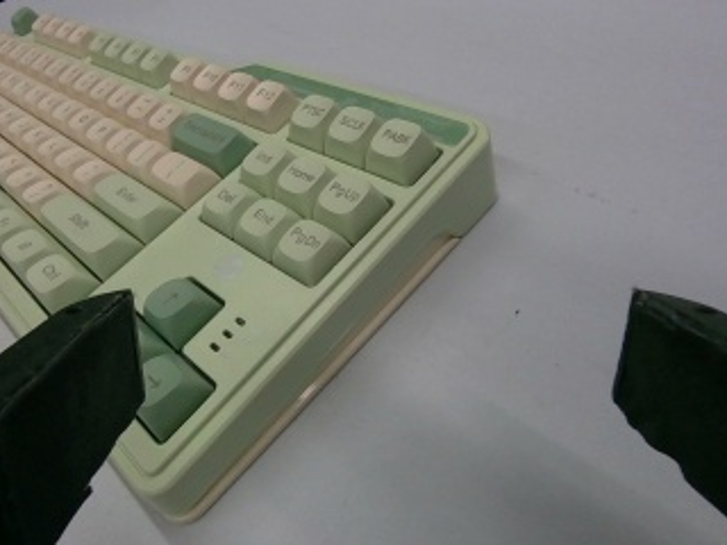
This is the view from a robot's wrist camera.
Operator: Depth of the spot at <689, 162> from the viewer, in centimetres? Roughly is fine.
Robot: 19 centimetres
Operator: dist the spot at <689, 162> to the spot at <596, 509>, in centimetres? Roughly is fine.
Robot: 14 centimetres
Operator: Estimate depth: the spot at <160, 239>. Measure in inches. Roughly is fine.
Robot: 6 inches
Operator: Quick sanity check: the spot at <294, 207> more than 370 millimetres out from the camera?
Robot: no
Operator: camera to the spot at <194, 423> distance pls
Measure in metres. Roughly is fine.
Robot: 0.12 metres
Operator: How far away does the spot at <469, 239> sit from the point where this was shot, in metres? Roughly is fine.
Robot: 0.18 metres
